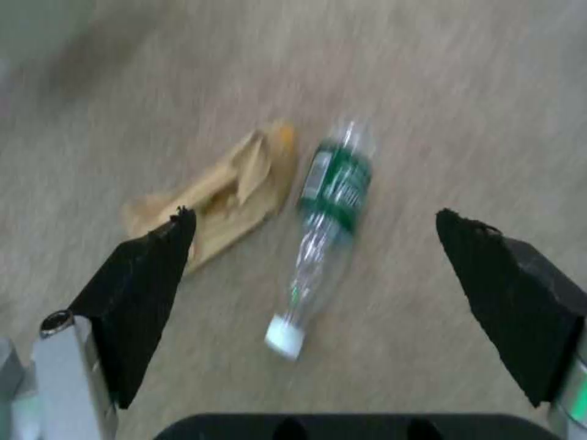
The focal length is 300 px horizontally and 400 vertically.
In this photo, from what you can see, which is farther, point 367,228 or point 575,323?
point 367,228

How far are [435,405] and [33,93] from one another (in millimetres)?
540

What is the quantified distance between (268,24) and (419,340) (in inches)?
13.47

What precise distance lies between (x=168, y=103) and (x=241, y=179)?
6.53 inches

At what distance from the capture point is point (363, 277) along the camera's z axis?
0.29 m

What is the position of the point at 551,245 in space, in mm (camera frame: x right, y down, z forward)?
(252, 18, 288)

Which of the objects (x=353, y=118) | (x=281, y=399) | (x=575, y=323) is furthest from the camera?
(x=353, y=118)

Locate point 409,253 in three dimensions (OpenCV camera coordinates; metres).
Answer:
(0.115, 0.024, 0.295)

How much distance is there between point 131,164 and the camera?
0.35 m

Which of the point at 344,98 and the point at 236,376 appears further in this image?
the point at 344,98

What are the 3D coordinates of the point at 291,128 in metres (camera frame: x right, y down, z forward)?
(-0.002, -0.074, 0.315)

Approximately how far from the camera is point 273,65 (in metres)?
0.38

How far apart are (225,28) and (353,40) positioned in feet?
0.56

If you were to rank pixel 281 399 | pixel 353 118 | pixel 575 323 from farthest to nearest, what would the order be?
pixel 353 118
pixel 281 399
pixel 575 323

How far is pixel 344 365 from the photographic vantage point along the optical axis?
0.27m

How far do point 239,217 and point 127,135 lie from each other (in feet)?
0.59

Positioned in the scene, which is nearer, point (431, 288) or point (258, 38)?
point (431, 288)

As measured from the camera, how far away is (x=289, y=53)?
0.38 meters

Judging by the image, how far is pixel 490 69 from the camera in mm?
355

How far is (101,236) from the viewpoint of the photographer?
0.32m

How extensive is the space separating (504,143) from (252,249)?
288 mm

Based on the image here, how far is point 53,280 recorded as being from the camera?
30.9 centimetres

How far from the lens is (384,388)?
260mm
